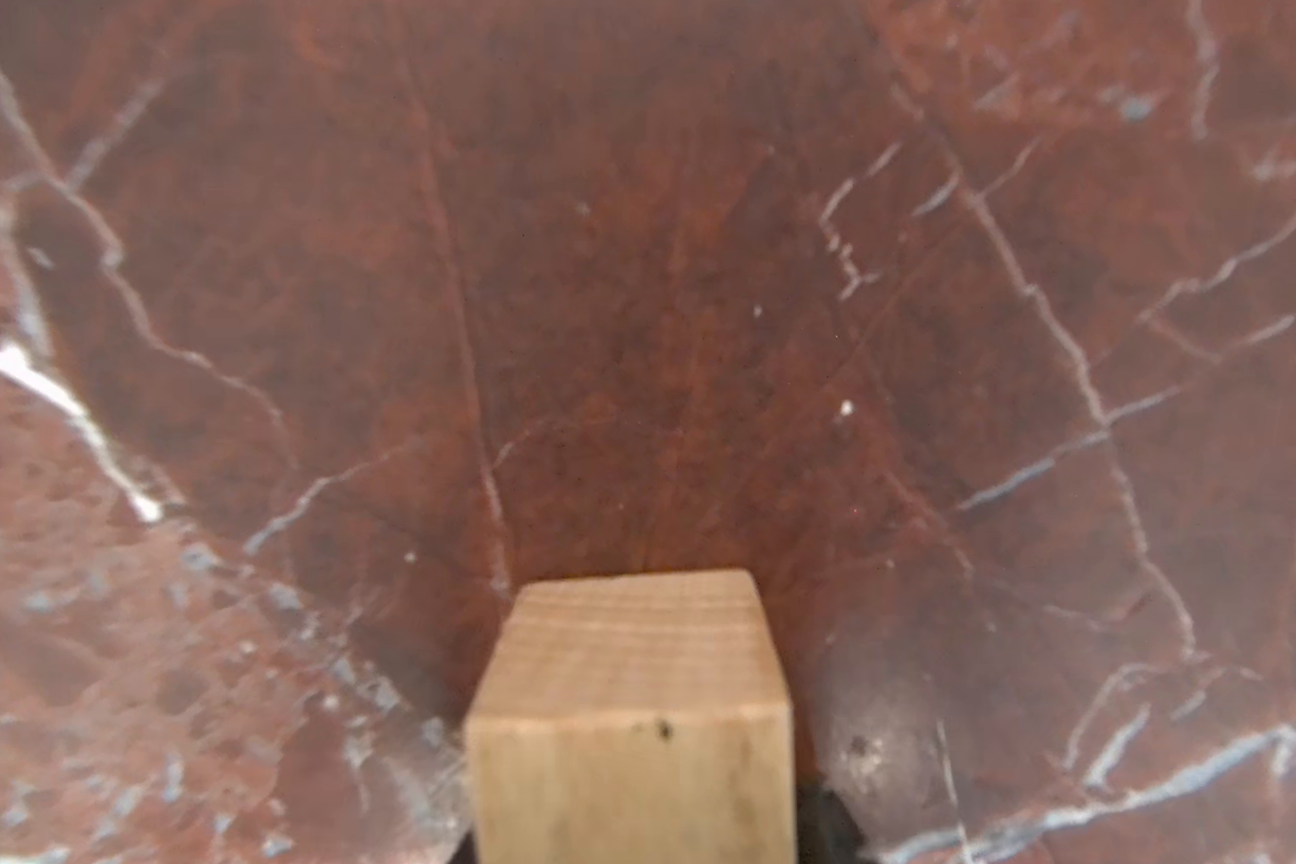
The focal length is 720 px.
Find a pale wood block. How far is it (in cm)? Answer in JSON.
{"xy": [633, 710], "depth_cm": 6.4}
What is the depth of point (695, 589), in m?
0.09
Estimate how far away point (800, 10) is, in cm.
8.0
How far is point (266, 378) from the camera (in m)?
0.09
